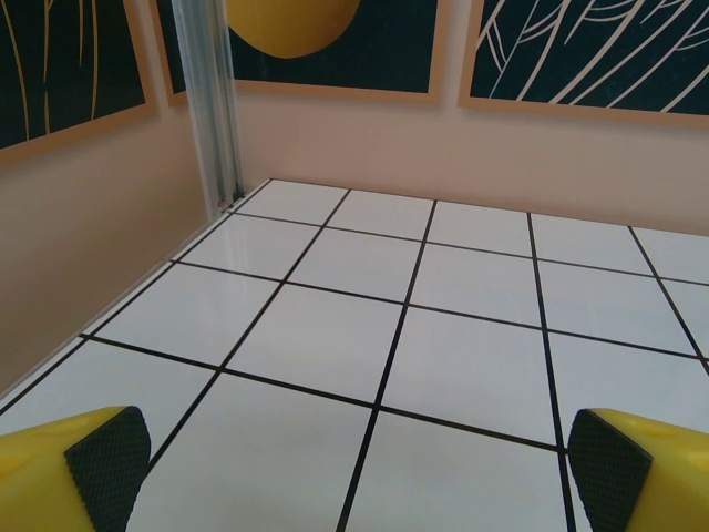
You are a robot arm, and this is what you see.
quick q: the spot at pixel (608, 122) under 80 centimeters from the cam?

yes

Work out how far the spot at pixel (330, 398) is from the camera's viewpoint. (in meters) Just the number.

0.254

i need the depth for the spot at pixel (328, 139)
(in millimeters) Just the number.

496

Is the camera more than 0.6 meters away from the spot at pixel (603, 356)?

no

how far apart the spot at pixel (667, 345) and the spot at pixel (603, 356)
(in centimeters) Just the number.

5.1

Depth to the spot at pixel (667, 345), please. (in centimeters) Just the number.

29.8

